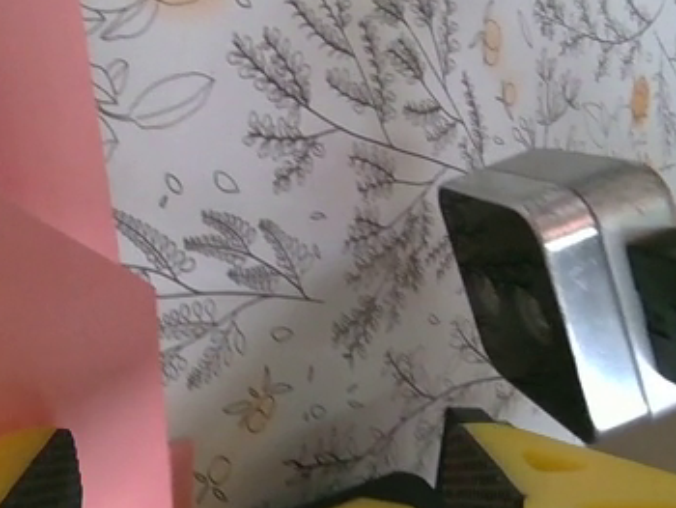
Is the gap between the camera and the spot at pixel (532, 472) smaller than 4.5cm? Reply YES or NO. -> NO.
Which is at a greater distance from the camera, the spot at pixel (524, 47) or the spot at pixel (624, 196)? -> The spot at pixel (524, 47), I'd say.
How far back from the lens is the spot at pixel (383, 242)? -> It's 19.1cm away.
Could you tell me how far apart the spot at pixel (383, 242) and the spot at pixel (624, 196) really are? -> 8.0cm or so.
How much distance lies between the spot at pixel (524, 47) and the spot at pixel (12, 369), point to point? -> Around 19.5cm, point to point.
